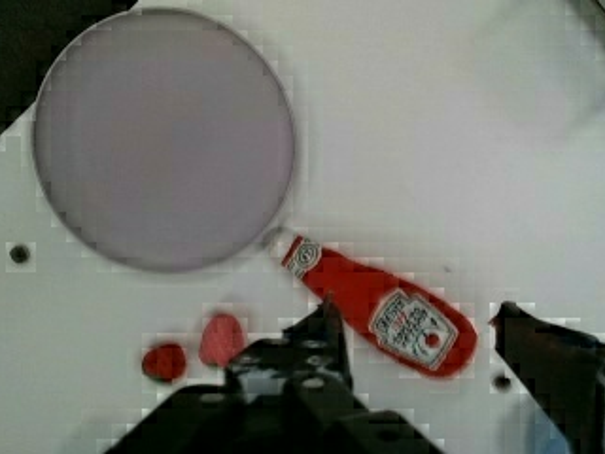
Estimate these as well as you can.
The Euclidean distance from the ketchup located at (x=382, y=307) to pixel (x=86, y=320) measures 11.0 inches.
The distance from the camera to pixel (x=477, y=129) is 22.0 inches.
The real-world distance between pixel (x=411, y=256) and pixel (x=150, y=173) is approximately 10.0 inches.
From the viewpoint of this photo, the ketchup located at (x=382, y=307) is 20.2 inches away.
